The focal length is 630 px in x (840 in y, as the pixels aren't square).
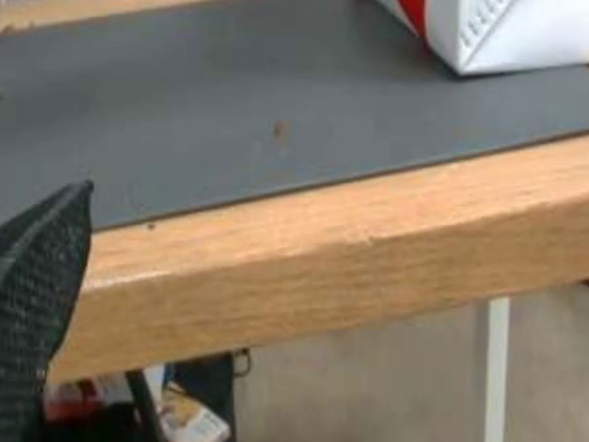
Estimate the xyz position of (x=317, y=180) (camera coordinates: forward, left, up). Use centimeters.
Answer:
(20.3, -0.7, 1.0)

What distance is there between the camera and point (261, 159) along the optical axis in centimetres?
22.6

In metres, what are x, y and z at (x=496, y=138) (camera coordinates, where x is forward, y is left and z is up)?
(0.214, -0.069, 0.021)

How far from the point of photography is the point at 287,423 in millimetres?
1362

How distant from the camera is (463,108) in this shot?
0.24 meters

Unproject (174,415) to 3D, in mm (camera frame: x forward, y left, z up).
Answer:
(1263, 236, -286)

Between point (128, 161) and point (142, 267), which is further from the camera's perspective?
point (128, 161)

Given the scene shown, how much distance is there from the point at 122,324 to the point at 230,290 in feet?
0.10

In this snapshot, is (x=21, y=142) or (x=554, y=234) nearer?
(x=554, y=234)

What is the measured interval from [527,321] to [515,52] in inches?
54.61

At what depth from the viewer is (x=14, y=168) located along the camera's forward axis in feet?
0.83

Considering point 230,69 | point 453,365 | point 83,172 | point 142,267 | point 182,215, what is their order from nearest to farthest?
point 142,267
point 182,215
point 83,172
point 230,69
point 453,365

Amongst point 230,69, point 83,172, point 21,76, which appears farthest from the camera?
point 21,76

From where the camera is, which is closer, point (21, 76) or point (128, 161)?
point (128, 161)

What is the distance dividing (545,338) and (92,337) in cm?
148.3

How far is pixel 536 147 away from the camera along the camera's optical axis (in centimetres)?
20.6

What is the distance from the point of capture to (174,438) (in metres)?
1.22

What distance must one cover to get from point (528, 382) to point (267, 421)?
57.1 centimetres

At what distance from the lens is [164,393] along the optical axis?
130.8 cm

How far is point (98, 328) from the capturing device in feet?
0.56

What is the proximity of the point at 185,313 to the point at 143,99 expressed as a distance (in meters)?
0.16

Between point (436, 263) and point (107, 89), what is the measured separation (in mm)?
229

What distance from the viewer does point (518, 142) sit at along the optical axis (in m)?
0.21
